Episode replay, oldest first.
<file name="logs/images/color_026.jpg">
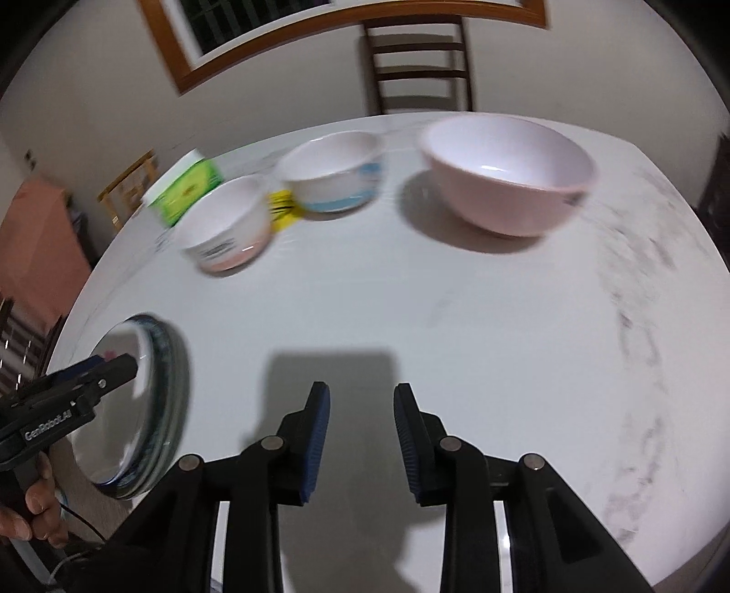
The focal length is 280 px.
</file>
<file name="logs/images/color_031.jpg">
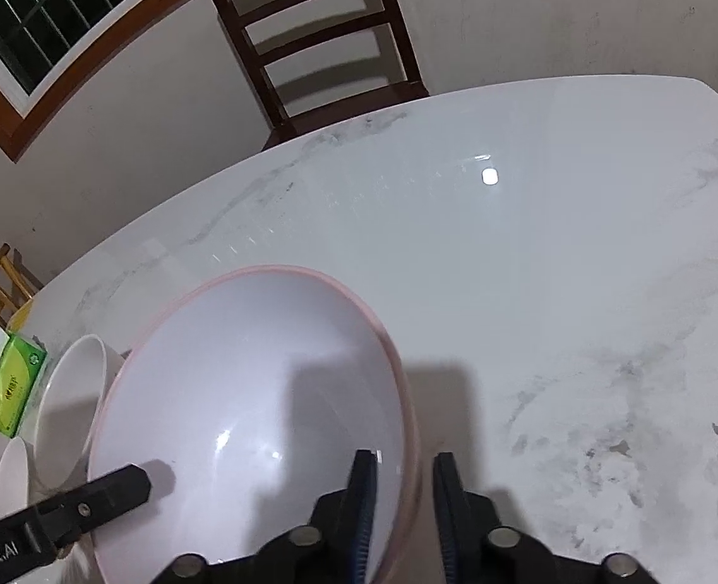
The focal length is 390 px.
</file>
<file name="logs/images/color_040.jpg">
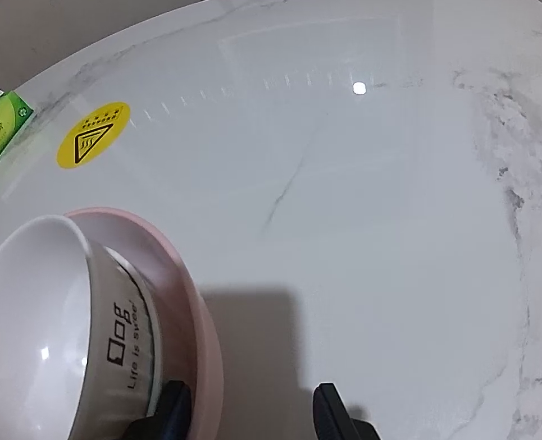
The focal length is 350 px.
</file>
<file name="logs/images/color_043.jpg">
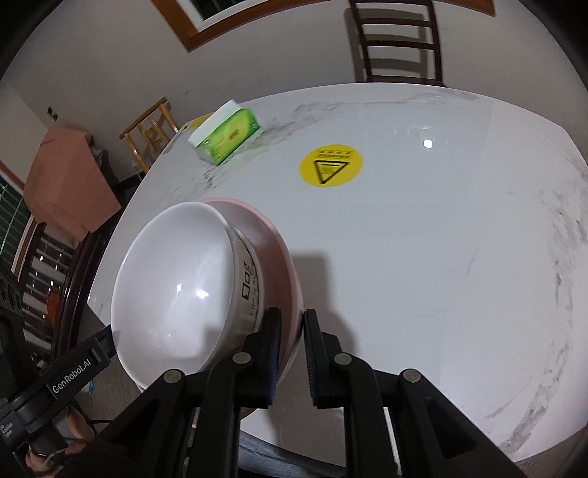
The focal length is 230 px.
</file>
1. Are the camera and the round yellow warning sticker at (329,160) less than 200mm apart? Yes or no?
No.
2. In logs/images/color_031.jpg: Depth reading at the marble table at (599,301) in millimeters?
Measured from the camera, the marble table at (599,301) is 176mm away.
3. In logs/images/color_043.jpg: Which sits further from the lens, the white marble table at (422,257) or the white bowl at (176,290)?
In terms of distance to the camera, between the white bowl at (176,290) and the white marble table at (422,257) the larger belongs to the white marble table.
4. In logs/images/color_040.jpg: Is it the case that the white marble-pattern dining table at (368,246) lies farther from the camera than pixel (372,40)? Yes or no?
No.
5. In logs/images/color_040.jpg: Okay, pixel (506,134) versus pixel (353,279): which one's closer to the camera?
Measured from the camera, the closer of pixel (506,134) and pixel (353,279) is pixel (353,279).
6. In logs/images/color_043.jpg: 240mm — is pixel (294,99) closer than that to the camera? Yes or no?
No.
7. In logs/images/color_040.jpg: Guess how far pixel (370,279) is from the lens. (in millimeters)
The camera depth at pixel (370,279) is 183mm.
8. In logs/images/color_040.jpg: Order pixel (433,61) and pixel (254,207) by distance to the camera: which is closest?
In the depth comparison of pixel (433,61) and pixel (254,207), the closer one is pixel (254,207).
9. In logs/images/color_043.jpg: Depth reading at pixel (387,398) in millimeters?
Pixel (387,398) is at a depth of 62mm.
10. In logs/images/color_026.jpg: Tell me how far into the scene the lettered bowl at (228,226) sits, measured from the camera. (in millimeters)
From where the picture was taken, the lettered bowl at (228,226) is about 214mm away.
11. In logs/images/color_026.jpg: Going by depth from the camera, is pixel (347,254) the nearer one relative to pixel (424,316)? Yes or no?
No.
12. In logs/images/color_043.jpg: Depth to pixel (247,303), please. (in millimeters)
In camera coordinates, pixel (247,303) has a depth of 97mm.
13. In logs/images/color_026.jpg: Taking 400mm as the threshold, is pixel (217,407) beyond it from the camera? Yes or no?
No.
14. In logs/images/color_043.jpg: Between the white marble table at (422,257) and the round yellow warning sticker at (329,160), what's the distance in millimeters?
The white marble table at (422,257) and the round yellow warning sticker at (329,160) sit about 203mm from each other.
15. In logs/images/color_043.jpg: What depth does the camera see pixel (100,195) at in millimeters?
Measured from the camera, pixel (100,195) is 1507mm away.
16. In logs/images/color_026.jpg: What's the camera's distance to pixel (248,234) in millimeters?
The depth of pixel (248,234) is 235mm.
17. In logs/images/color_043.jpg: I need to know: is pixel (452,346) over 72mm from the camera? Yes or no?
Yes.
